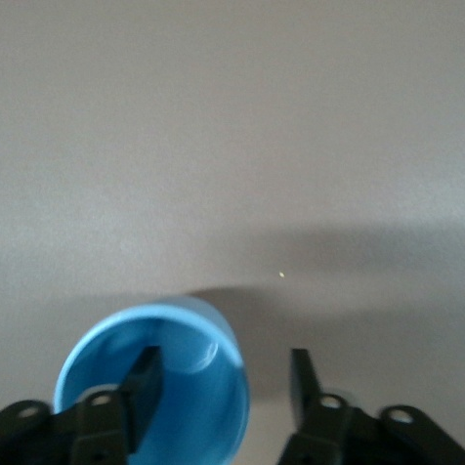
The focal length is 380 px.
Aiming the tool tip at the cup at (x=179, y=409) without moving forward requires 3.0 cm to the left and 4.0 cm down.
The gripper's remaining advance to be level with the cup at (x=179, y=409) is 4.8 cm.
